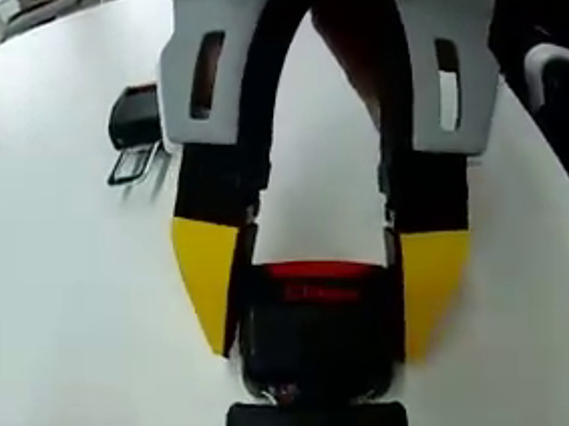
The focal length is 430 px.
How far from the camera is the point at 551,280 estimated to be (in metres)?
0.158

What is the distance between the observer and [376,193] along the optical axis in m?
0.196

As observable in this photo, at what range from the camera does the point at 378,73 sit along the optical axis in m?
0.143

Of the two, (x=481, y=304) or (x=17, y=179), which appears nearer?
(x=481, y=304)

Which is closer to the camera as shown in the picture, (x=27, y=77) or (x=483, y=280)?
(x=483, y=280)

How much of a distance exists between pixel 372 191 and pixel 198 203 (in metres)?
0.097

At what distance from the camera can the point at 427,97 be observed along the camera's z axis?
114mm

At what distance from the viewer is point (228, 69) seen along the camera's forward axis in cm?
12.2

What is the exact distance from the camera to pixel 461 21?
10.6 cm

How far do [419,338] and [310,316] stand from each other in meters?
0.037

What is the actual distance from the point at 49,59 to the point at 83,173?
26.0cm

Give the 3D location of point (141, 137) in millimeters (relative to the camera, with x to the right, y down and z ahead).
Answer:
(-78, -46, 228)

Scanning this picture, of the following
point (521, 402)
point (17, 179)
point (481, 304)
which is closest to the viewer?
point (521, 402)

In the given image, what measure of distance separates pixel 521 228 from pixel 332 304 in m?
0.114

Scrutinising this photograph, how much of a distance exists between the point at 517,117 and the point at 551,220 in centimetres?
9.5

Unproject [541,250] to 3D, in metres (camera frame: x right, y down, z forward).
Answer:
(0.117, 0.010, 0.170)

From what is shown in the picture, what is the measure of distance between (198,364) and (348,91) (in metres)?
0.193

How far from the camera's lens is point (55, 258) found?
0.183 m

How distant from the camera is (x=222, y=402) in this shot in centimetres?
13.0

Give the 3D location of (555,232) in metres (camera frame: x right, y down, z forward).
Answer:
(0.130, 0.001, 0.178)

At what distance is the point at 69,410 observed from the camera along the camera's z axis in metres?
0.130

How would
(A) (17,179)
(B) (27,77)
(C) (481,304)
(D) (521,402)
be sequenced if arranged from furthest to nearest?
1. (B) (27,77)
2. (A) (17,179)
3. (C) (481,304)
4. (D) (521,402)

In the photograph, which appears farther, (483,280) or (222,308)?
(483,280)
